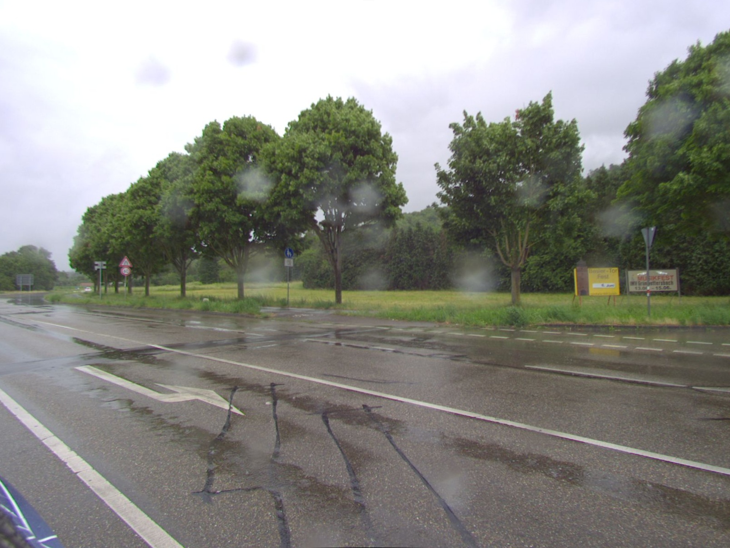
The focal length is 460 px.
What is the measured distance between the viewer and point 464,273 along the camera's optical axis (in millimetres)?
52738

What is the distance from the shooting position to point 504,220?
786 inches

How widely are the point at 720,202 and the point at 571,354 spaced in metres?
11.7

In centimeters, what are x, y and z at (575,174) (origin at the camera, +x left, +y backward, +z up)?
(-932, -2000, 428)

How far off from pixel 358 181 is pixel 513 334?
423 inches

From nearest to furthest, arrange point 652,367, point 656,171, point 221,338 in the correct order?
point 221,338
point 652,367
point 656,171

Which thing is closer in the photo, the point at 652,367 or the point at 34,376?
the point at 34,376

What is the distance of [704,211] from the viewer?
20.9 metres

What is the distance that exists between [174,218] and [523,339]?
23.4 meters

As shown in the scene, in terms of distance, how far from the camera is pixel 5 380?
7.15 meters

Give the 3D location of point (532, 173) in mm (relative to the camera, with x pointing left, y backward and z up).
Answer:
(-7235, -19557, 4228)

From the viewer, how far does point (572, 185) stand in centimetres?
1949

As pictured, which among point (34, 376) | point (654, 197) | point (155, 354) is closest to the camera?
point (34, 376)

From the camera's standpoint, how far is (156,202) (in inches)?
1395

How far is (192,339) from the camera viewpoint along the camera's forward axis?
12153 millimetres

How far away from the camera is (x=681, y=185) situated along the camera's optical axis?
56.1 feet

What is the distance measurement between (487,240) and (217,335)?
13.0m

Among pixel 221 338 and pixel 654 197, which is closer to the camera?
pixel 221 338

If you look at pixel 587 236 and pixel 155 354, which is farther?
pixel 587 236

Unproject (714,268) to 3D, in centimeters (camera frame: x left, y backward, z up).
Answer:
(-2739, -3523, 39)

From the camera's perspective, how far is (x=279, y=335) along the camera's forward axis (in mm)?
12687

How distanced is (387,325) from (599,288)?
11.8m

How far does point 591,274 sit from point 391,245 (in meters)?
41.1
